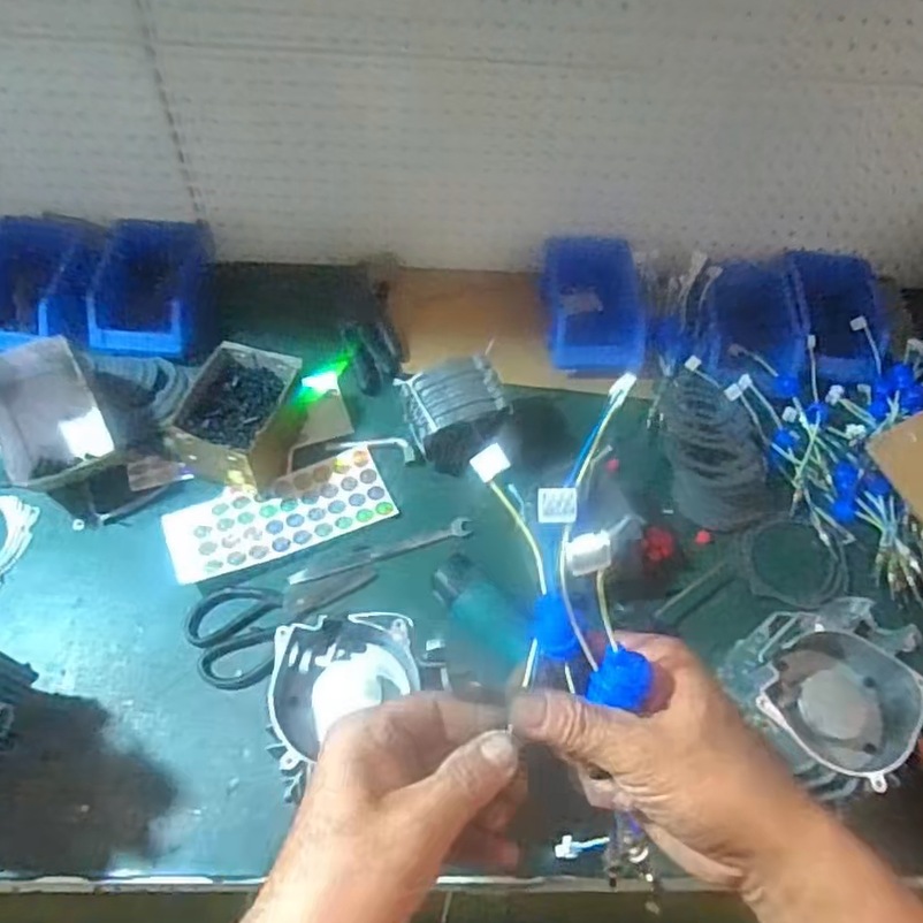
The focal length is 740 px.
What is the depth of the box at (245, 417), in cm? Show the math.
Opposite edges: (258, 348), (218, 484)
Actual size ≈ 16.5 cm
Size in the image = √((258 - 218)² + (484 - 348)²) = 142 px
Depth = focal length × actual size / size in the image = 740 × 16.5 / 142 = 86.0 cm
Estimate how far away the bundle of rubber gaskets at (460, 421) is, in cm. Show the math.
Opposite edges: (421, 371), (463, 471)
Actual size ≈ 12.7 cm
Size in the image = √((463 - 421)² + (471 - 371)²) = 108 px
Depth = focal length × actual size / size in the image = 740 × 12.7 / 108 = 87.0 cm
